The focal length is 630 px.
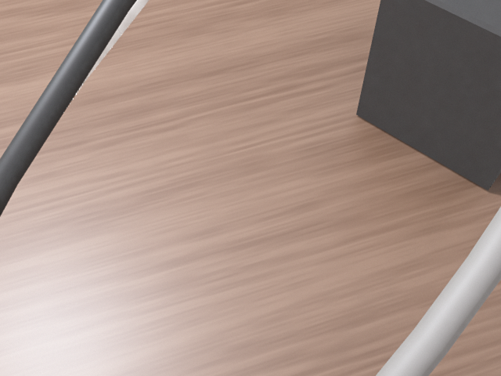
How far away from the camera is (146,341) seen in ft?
1.150

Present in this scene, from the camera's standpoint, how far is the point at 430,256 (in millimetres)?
378

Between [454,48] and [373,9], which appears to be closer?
[454,48]

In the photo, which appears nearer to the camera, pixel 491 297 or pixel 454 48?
pixel 454 48

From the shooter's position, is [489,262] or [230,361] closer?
[489,262]

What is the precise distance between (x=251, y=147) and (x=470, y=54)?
152 mm

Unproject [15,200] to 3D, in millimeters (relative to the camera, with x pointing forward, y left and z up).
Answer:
(401, 150, -8)

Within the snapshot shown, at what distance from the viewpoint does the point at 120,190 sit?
40.5cm

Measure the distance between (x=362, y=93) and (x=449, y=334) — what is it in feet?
0.847

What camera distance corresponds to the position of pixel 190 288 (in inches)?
14.47

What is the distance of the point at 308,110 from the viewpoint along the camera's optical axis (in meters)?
0.440

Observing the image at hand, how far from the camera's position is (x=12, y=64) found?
0.465 meters

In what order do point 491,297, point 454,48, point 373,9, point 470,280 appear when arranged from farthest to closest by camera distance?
point 373,9
point 491,297
point 454,48
point 470,280

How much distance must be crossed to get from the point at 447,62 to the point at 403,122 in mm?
65

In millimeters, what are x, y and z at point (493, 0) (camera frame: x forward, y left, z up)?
(328, -127, 98)

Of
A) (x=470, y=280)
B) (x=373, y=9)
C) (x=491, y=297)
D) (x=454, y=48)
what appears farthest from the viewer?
(x=373, y=9)

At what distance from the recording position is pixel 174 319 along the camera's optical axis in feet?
1.172

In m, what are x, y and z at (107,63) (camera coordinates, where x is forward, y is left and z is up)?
(0.465, 0.106, 0.092)

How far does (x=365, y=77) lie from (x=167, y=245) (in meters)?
0.165

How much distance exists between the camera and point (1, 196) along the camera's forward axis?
8.9 cm

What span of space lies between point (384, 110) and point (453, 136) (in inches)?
1.92

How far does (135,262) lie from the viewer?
0.377 meters

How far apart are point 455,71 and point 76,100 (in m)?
0.257
